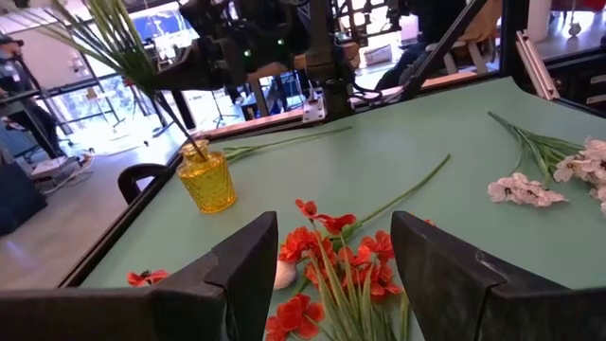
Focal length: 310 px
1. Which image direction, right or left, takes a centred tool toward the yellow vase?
left
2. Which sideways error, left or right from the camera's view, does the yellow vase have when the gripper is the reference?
left
